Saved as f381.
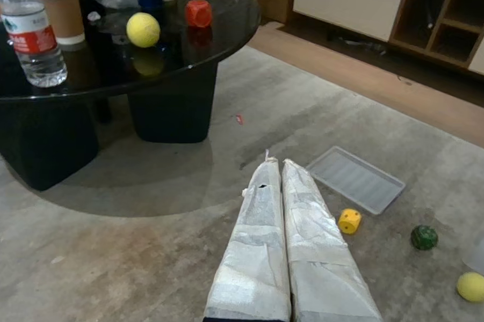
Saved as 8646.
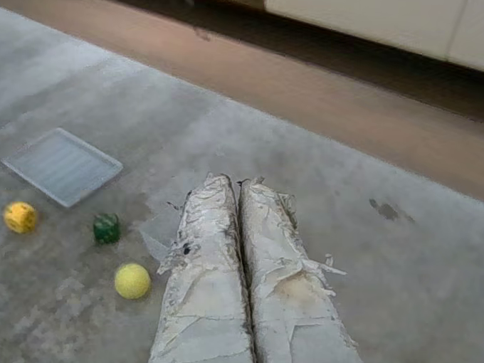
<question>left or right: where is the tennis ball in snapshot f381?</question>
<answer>left</answer>
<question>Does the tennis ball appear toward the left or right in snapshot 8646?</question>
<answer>left</answer>
